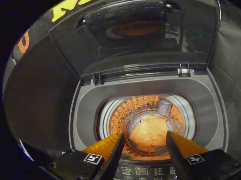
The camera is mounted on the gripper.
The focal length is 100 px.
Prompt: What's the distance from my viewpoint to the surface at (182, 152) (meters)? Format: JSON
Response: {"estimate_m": 0.065}

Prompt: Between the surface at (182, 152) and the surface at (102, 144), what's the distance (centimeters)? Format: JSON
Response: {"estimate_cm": 9.1}

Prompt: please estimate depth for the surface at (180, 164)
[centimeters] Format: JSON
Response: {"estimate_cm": 4.8}

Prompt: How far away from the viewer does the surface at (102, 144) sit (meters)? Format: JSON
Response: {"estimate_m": 0.103}

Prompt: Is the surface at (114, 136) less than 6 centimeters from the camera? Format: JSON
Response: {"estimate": false}

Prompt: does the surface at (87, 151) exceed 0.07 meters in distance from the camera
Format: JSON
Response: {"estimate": true}

